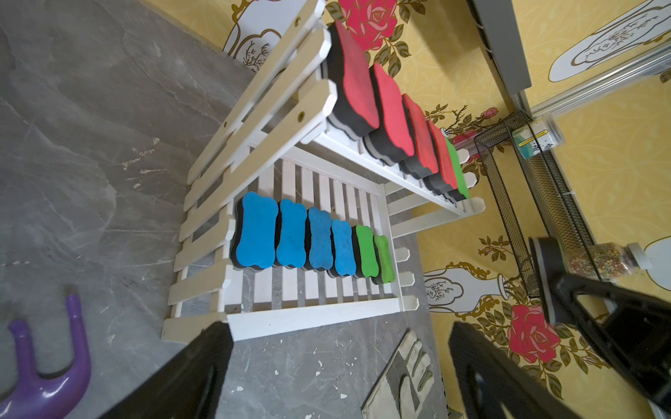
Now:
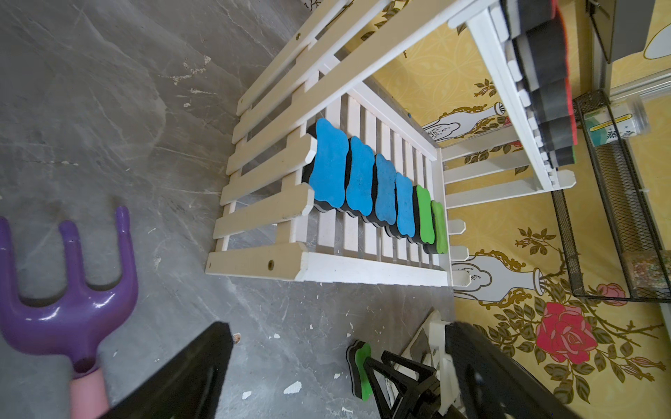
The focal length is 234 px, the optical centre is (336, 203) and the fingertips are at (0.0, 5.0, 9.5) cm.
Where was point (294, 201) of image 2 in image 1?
[217, 276]
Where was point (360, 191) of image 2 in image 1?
[292, 247]
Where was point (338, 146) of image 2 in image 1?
[266, 212]
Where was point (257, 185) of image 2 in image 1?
[202, 253]
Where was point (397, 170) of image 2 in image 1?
[337, 214]
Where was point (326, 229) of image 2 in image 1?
[262, 287]
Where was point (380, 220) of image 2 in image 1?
[316, 268]
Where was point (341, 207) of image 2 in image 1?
[273, 265]
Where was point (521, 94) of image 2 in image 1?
[387, 167]
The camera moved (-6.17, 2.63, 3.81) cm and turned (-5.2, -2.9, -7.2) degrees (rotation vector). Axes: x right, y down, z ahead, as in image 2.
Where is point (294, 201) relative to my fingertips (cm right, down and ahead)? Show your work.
Match in image 1: (217, 276)
Lens distortion: small
With the camera's turn undone = (217, 276) rotated by (5.2, 2.9, 7.2) degrees = (227, 238)
Disparity in x = 227 - 294 = -67 px
Pixels from centre = 227 - 336 = -109 px
Depth = (focal length × move right - pixels from centre × move ahead) / disparity = (234 × (-6.17) - (-109) × 3.81) / (-67) = (-1443.78 - (-415.29)) / (-67) = -1028.49 / (-67) = 15.4 cm
Right of the camera = (x - centre x) × depth / focal length = (294 - 336) × 15.4 / 234 = -2.8 cm
Down from the camera = (y - centre y) × depth / focal length = (201 - 203) × 15.4 / 234 = -0.1 cm
From the fingertips = (right, down, depth) - fingertips = (-2.8, -0.1, 15.4) - (0.0, 5.0, 9.5) = (-2.8, -5.1, 5.9) cm
Between the fingers? no
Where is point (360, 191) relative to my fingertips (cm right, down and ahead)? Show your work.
Match in image 1: (292, 247)
Lens distortion: small
With the camera's turn undone = (292, 247) rotated by (5.2, 2.9, 7.2) degrees = (301, 220)
Disparity in x = 301 - 360 = -59 px
Pixels from centre = 301 - 336 = -35 px
Depth = (focal length × move right - pixels from centre × move ahead) / disparity = (234 × (-6.17) - (-35) × 3.81) / (-59) = (-1443.78 - (-133.35)) / (-59) = -1310.43 / (-59) = 22.2 cm
Right of the camera = (x - centre x) × depth / focal length = (360 - 336) × 22.2 / 234 = 2.3 cm
Down from the camera = (y - centre y) × depth / focal length = (191 - 203) × 22.2 / 234 = -1.1 cm
From the fingertips = (right, down, depth) - fingertips = (2.3, -1.1, 22.2) - (0.0, 5.0, 9.5) = (2.3, -6.1, 12.7) cm
Between the fingers? no
